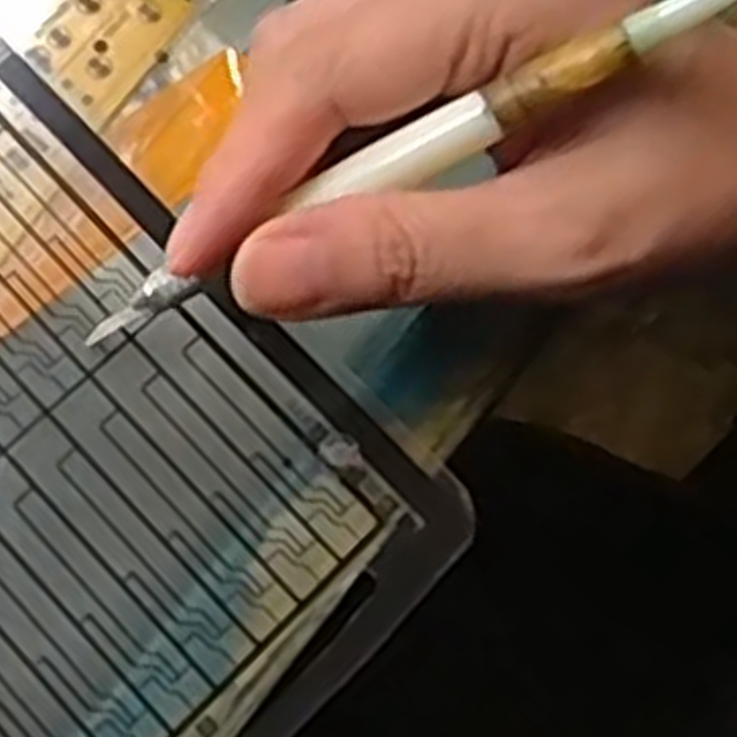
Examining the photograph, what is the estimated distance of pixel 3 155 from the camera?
267 millimetres

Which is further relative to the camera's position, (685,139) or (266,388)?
(266,388)

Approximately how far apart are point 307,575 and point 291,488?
1.7cm

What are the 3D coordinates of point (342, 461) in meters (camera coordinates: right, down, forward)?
(-0.006, 0.018, 0.268)

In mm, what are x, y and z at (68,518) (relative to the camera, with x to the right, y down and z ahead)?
(-58, 29, 256)

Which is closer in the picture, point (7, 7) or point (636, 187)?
point (636, 187)

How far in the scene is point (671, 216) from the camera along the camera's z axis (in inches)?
9.43

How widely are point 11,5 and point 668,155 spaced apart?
14.0 cm

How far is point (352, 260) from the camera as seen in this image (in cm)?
22.8

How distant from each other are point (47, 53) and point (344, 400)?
0.317 ft

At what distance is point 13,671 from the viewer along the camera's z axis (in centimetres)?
24.9

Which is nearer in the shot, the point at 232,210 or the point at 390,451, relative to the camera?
the point at 232,210

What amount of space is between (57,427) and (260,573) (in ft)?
0.16

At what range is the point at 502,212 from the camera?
0.23 metres

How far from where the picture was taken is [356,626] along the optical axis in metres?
0.26

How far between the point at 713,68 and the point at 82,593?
0.15m

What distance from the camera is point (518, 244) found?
23.2cm

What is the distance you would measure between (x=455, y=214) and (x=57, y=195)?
87 millimetres

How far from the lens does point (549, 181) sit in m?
0.24

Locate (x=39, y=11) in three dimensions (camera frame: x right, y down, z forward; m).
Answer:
(-0.071, -0.077, 0.276)

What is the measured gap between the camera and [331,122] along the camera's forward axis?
0.23 m
